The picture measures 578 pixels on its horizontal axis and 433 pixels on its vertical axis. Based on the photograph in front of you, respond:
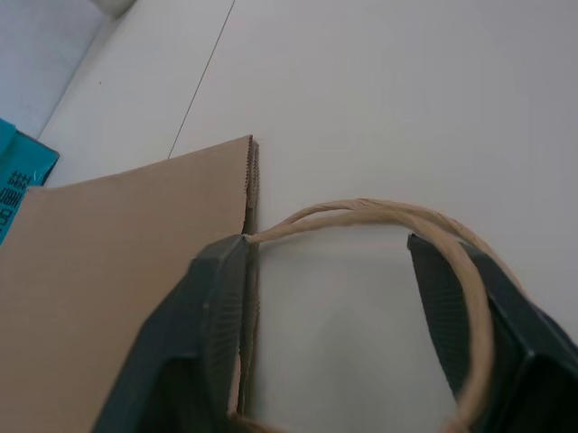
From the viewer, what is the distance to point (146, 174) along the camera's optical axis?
213 mm

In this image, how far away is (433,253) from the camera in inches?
3.20

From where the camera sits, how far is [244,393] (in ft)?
0.352

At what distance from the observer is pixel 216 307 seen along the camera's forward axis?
0.222ft

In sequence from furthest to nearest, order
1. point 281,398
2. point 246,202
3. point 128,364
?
point 246,202 > point 281,398 > point 128,364

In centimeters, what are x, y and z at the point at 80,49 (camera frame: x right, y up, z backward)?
(-31.0, 25.5, -52.5)

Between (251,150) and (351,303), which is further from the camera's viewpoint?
(251,150)

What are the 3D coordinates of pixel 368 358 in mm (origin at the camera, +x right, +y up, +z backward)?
(21, -36, -91)

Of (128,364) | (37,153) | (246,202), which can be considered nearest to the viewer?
(128,364)

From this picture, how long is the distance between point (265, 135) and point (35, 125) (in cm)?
49.3

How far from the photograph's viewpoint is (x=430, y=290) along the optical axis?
0.084m

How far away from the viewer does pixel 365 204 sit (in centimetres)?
11.0

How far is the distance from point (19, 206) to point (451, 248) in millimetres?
395

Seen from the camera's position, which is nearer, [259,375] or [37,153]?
[259,375]

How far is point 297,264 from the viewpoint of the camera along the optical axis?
117 millimetres

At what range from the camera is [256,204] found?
0.466 ft

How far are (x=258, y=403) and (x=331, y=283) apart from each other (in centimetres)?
4.1

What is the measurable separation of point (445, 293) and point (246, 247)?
0.161 feet

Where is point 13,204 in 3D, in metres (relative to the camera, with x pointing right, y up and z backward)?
(-0.267, 0.014, -0.341)

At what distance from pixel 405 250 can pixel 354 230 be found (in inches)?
0.70

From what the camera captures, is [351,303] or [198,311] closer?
[198,311]

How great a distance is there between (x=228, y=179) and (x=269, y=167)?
0.85 inches

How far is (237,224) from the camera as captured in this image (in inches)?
5.57
